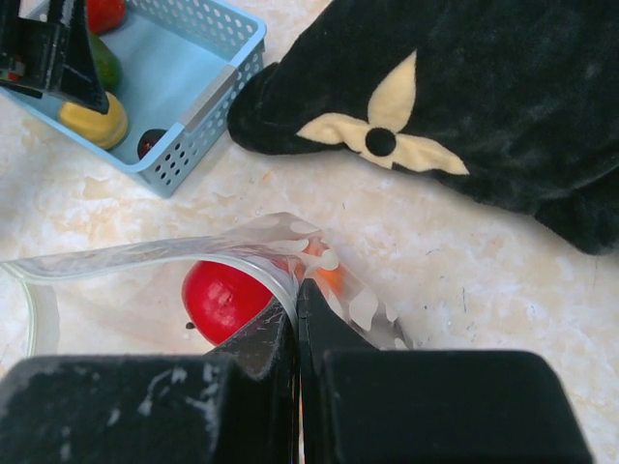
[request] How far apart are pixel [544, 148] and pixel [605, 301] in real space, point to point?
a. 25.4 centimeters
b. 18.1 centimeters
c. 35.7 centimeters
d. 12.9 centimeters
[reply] b.
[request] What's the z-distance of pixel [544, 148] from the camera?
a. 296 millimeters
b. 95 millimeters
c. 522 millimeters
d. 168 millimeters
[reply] a.
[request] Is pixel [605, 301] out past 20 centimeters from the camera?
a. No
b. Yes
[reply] b.
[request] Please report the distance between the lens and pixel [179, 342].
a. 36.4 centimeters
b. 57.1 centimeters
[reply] a.
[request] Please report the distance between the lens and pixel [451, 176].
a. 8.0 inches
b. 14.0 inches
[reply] b.
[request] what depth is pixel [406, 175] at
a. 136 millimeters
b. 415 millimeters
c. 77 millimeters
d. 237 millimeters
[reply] b.
